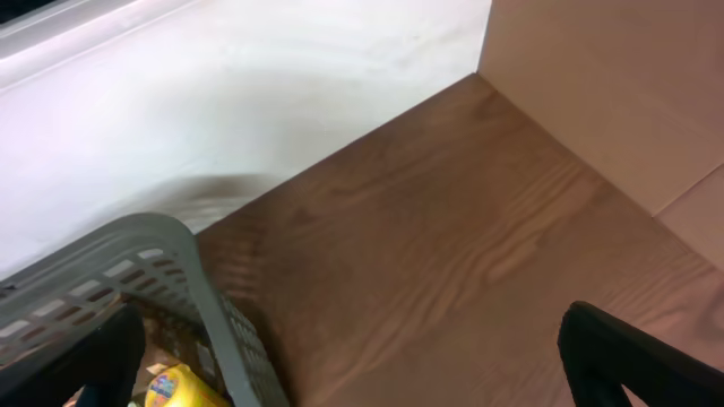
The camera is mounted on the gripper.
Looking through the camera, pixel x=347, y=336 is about 21 in away.
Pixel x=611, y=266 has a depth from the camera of 21 in.
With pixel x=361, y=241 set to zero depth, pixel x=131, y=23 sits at -9 in.
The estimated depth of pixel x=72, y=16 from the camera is 14 in.
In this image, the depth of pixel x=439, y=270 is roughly 23 in.
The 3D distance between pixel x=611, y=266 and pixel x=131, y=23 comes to 27 in.
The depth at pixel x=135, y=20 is 15 in.
